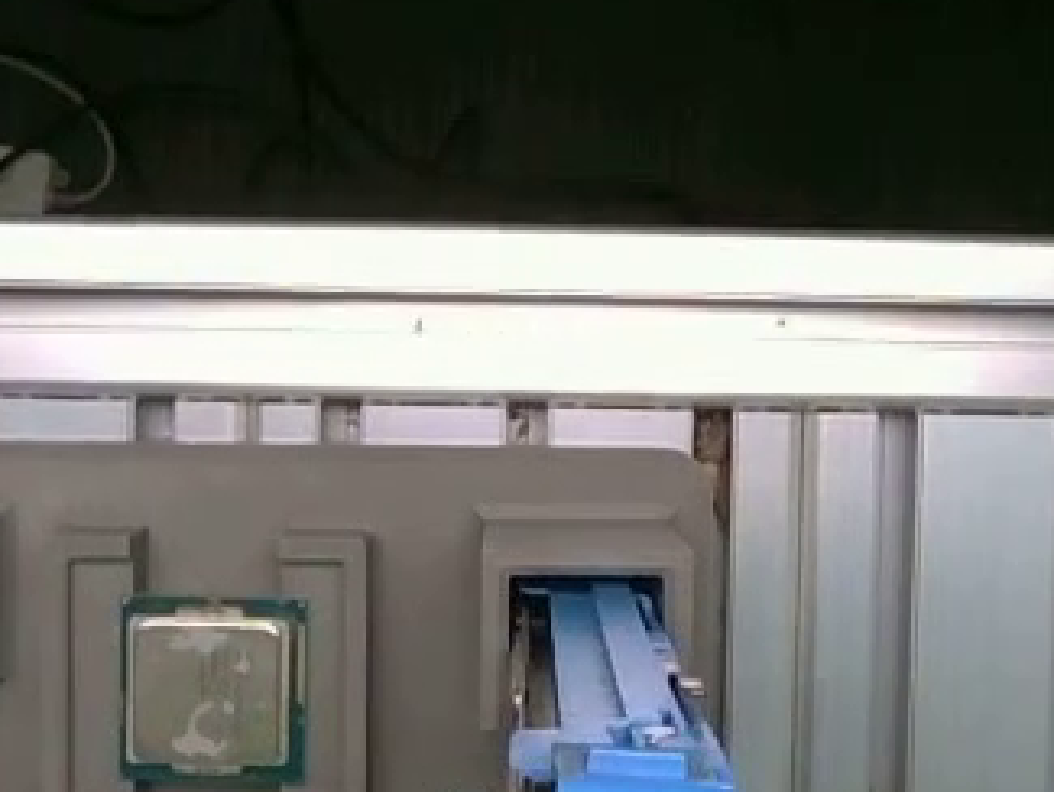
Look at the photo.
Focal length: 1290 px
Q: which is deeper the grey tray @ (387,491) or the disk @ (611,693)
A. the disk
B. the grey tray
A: B
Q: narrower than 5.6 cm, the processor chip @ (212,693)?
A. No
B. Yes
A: B
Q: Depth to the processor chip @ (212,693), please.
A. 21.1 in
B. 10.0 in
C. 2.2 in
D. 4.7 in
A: B
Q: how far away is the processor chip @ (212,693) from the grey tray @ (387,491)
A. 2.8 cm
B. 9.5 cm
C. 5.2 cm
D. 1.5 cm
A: C
